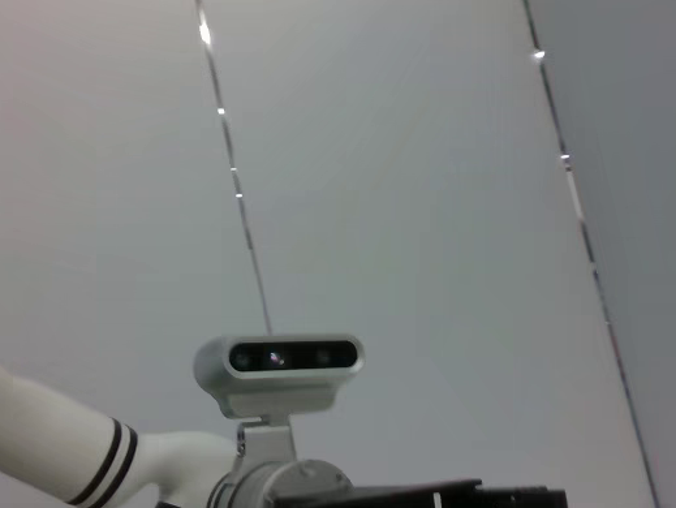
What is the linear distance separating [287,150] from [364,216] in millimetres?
115

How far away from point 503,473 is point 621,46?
48.1cm

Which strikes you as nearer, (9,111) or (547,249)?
(9,111)

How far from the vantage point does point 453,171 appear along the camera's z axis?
92.8 cm

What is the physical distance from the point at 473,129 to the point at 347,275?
0.237 meters

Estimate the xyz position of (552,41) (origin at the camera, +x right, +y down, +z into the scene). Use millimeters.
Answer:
(255, -253, 938)

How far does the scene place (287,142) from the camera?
0.892 metres

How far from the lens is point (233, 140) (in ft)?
2.887

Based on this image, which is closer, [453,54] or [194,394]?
[194,394]

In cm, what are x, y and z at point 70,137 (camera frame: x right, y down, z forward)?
(-28.2, -12.3, 84.4)

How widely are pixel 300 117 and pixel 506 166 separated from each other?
25.4cm

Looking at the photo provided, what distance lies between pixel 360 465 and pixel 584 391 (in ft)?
0.922

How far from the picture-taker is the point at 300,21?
2.998ft

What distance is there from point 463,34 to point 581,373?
1.408 ft

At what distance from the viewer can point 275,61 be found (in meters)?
0.902

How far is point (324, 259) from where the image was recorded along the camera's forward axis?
88.2cm

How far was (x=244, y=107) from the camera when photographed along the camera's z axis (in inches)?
34.92

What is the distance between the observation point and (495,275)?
92.1 centimetres

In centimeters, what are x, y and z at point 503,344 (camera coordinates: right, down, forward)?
(19.2, 10.5, 91.1)

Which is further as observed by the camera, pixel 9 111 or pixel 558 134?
pixel 558 134

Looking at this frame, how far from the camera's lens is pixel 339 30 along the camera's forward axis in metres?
0.922
